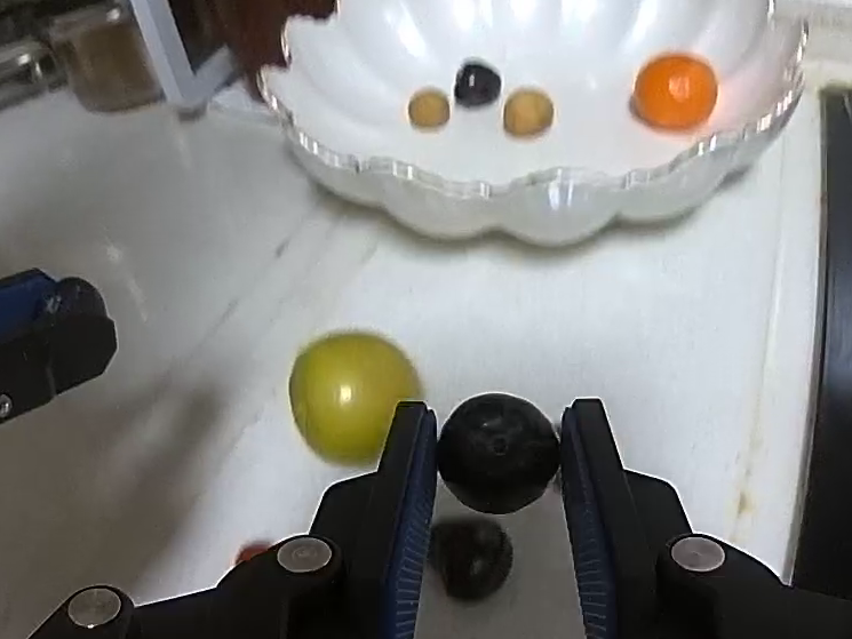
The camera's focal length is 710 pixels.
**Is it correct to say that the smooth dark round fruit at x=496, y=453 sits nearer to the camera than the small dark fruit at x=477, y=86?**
yes

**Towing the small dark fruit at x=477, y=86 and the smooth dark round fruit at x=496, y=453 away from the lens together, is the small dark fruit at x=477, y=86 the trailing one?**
no

